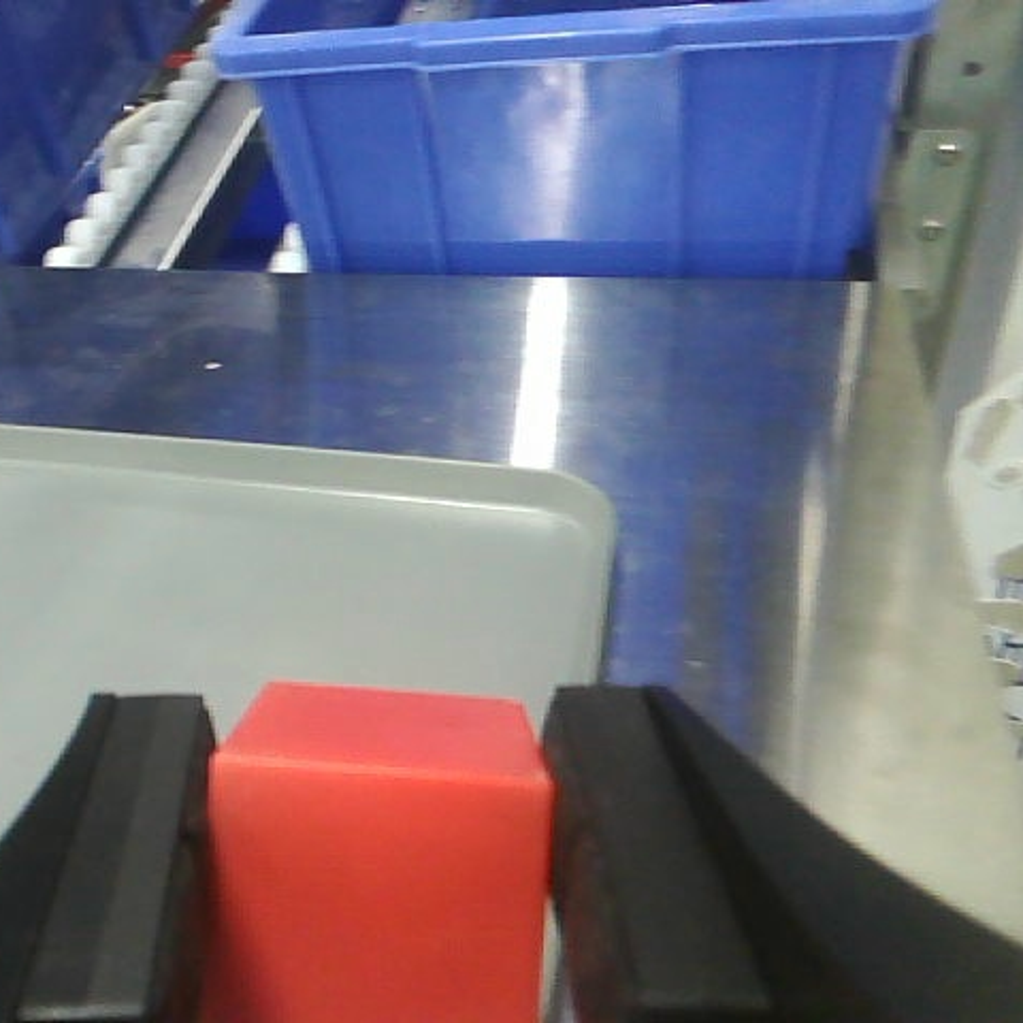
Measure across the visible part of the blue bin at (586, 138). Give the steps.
True span ≈ 31.6 cm
Edges: (269, 138), (887, 138)
Span in the image = 887 − 269 = 618 px
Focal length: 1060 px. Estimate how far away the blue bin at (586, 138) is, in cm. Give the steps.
Distance from the camera = focal length × true span / span in the image = 1060 × 31.6 / 618 = 54.2 cm
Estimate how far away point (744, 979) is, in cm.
7.9
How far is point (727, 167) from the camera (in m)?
0.535
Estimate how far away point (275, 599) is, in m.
0.420
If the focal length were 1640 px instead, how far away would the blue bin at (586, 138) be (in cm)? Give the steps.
Distance from the camera = focal length × true span / span in the image = 1640 × 31.6 / 618 = 83.9 cm
